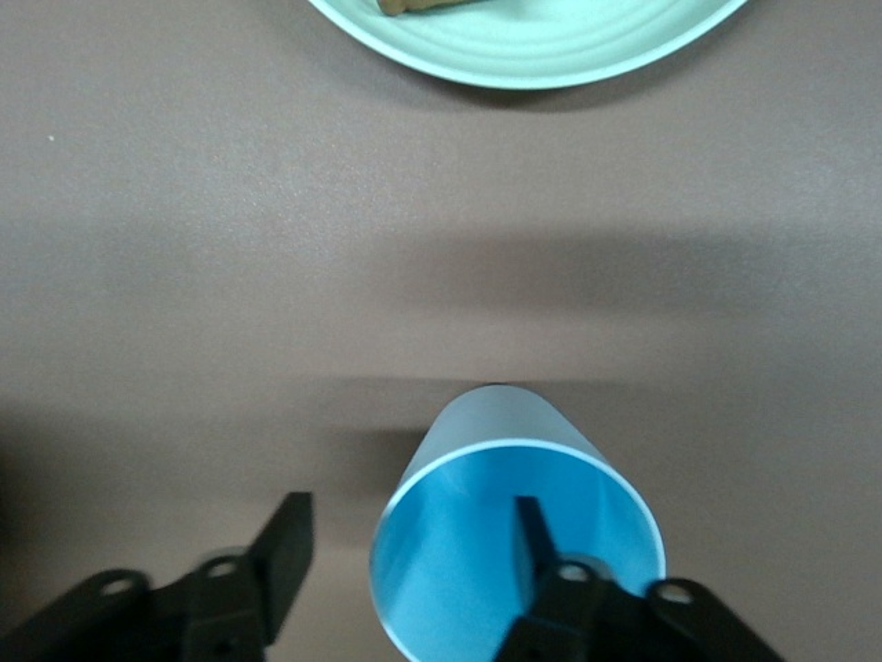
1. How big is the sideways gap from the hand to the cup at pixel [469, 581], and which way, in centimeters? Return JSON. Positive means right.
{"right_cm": 1.8}
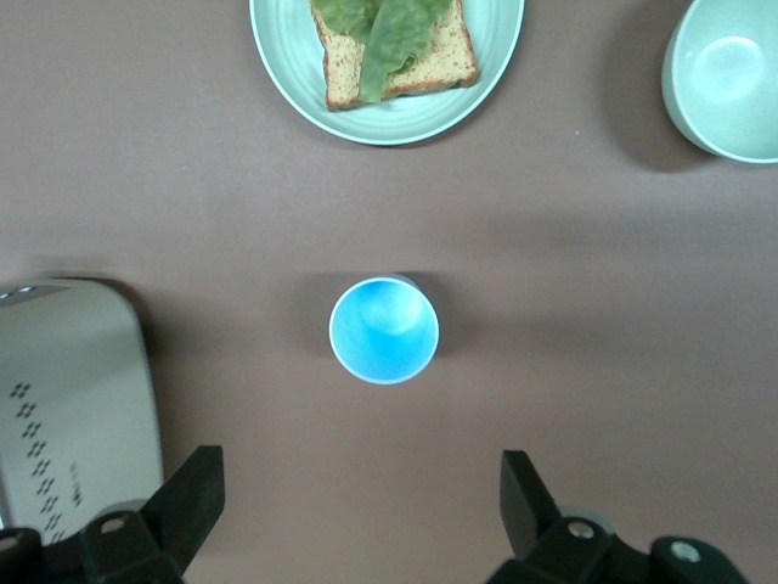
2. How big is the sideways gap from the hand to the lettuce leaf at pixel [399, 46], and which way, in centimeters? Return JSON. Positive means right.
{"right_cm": 1.5}
